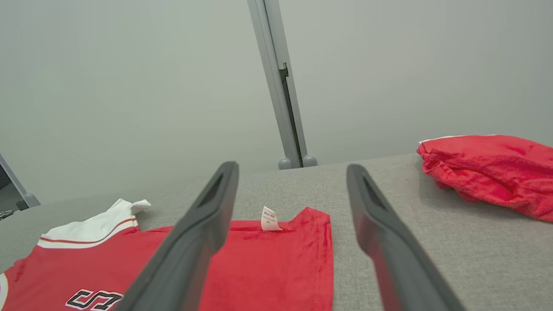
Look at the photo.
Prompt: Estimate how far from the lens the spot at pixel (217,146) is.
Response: approx. 807mm

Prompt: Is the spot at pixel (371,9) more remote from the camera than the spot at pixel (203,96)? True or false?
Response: false

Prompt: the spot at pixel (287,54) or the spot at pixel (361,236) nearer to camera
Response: the spot at pixel (361,236)

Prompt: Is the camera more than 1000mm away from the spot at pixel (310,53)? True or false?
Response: false

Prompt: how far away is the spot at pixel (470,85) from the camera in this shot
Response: approx. 612mm

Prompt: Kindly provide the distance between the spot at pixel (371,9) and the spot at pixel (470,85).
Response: approx. 294mm

